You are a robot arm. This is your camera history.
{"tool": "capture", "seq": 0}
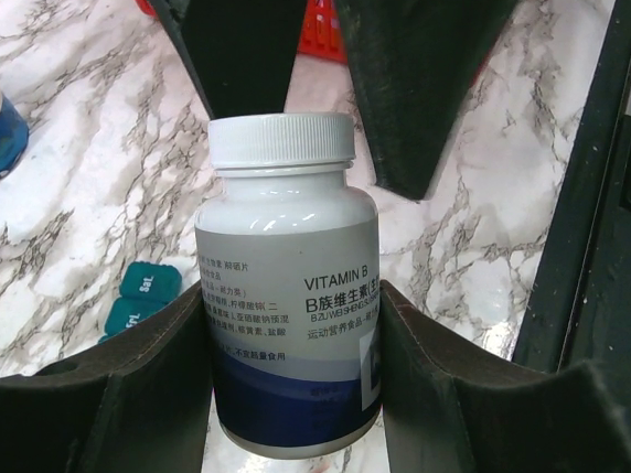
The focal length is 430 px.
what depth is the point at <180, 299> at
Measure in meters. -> 0.122
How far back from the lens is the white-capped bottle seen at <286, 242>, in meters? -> 0.096
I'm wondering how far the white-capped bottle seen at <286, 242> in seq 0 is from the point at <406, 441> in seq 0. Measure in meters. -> 0.052
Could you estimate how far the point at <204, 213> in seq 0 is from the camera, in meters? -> 0.108
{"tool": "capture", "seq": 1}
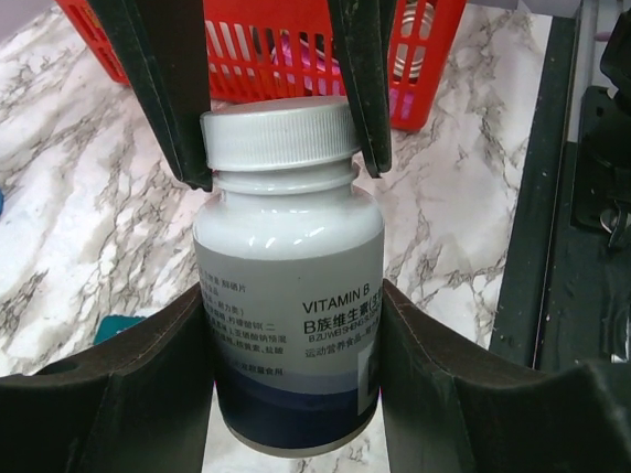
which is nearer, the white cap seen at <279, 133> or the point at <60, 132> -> white cap seen at <279, 133>
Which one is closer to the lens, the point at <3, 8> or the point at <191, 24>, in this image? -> point at <191, 24>
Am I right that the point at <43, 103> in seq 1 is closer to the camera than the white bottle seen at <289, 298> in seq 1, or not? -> Nope.
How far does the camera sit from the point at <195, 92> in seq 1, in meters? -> 0.102
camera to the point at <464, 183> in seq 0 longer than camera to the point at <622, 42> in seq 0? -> Nope.
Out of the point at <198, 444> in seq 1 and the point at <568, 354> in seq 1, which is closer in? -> point at <198, 444> in seq 1
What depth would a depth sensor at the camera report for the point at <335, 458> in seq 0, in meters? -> 0.280
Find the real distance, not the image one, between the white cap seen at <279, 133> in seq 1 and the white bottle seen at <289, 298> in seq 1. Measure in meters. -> 0.035
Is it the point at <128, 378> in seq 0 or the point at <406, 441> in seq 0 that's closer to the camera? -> point at <128, 378> in seq 0
